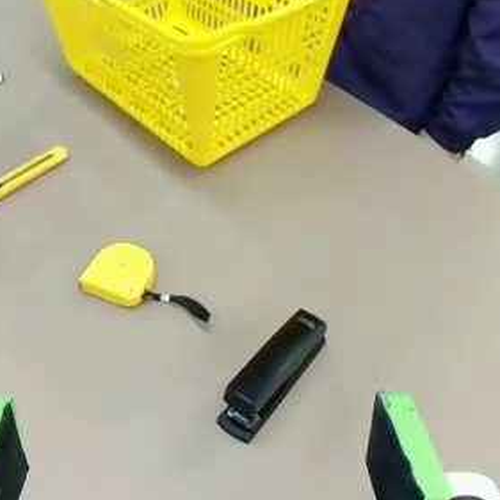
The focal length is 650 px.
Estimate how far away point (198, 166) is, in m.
0.696
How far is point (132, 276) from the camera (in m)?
0.586
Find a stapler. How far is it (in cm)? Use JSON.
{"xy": [274, 376], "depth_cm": 48.6}
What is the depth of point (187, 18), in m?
0.904
